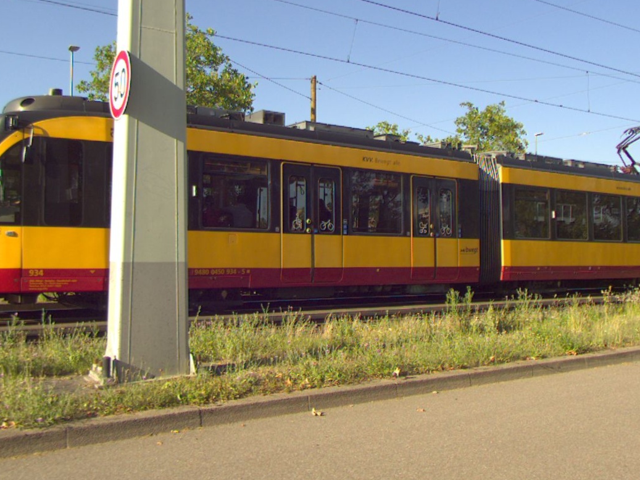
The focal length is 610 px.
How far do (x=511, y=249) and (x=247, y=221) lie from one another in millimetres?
7943

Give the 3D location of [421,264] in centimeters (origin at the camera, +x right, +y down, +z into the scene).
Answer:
(233, 54, 1443)

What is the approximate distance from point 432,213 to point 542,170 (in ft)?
13.5

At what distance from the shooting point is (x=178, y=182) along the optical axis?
17.8ft

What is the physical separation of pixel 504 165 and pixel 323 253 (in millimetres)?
6508

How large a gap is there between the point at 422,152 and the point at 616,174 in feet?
27.7

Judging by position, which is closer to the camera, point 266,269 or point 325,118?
point 266,269

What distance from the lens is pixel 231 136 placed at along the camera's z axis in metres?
11.4

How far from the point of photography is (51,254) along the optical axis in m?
9.52

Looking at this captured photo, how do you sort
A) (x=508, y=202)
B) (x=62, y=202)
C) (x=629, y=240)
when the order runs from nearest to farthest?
(x=62, y=202)
(x=508, y=202)
(x=629, y=240)

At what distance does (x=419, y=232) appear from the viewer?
14.3 m

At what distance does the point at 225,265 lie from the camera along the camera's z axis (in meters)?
11.3

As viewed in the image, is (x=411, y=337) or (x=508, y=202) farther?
(x=508, y=202)

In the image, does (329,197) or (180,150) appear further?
(329,197)

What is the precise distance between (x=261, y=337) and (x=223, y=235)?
15.4 ft

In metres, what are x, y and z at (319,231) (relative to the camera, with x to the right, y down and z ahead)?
(-0.04, -0.17, 12.62)

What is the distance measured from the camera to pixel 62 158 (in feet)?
31.4

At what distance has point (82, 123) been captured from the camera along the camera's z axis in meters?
9.78

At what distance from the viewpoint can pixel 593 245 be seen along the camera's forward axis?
18.6 m

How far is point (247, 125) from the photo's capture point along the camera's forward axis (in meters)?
11.7

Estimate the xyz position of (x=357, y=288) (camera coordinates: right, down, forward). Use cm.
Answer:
(96, 124, 1634)

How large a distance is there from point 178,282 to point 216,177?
19.5 feet

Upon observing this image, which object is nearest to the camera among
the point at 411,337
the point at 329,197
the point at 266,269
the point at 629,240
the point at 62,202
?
the point at 411,337
